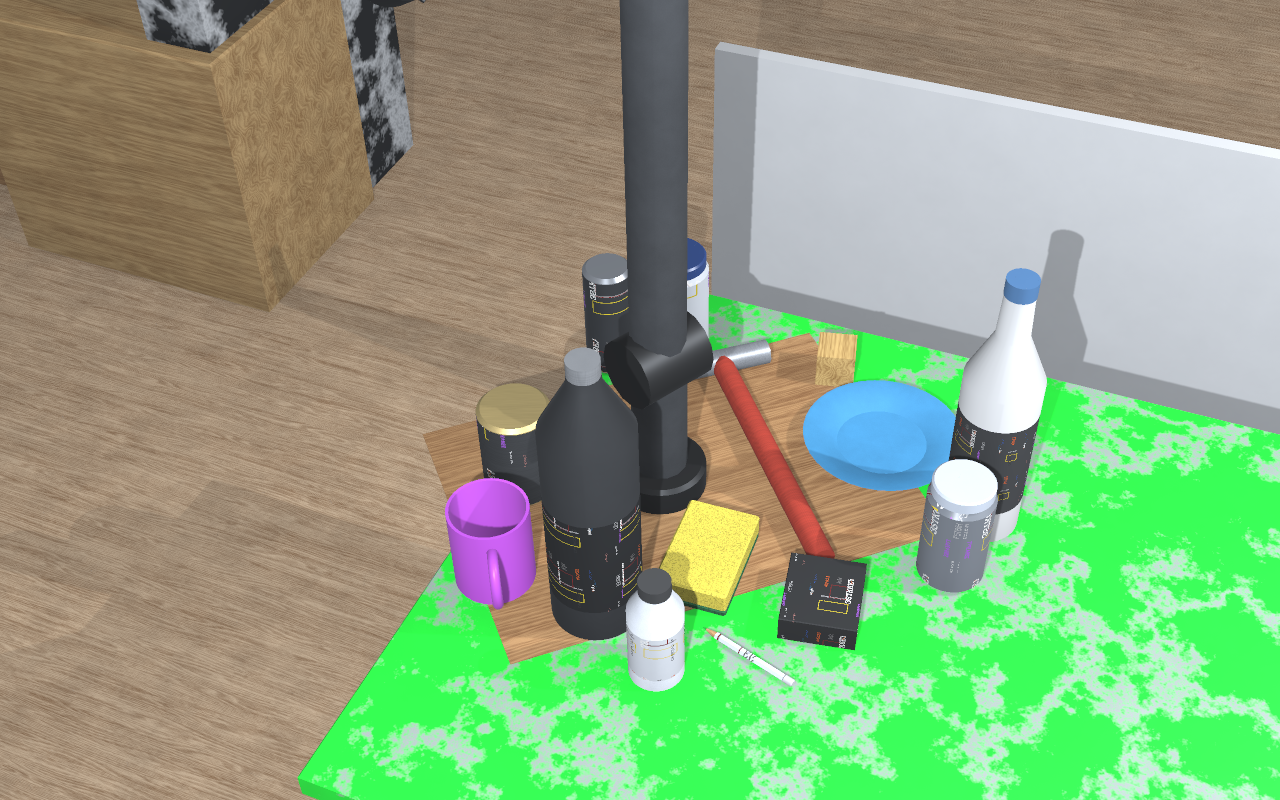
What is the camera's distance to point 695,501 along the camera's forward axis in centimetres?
151.9

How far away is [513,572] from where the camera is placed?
144.3 centimetres

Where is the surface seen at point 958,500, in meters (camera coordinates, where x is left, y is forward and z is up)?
(-0.288, 1.381, -0.091)

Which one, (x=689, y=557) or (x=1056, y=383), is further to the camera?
(x=1056, y=383)

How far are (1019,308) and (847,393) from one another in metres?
0.339

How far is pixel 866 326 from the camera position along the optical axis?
6.960ft

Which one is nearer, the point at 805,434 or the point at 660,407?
the point at 660,407

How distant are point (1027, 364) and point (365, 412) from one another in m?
1.460

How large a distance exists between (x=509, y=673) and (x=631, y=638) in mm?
131

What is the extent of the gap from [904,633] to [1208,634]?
28.1 centimetres

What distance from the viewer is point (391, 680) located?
1402 mm

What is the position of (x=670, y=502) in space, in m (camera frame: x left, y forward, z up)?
(-0.031, 1.530, -0.103)

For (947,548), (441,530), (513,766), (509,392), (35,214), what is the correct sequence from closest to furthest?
(513,766)
(947,548)
(509,392)
(441,530)
(35,214)

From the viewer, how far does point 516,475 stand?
1.521 m

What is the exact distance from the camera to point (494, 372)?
2.654m

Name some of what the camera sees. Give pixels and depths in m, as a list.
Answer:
- plate (879, 434): 1.618 m

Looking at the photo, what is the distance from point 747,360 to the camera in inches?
66.47

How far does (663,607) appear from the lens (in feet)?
4.347
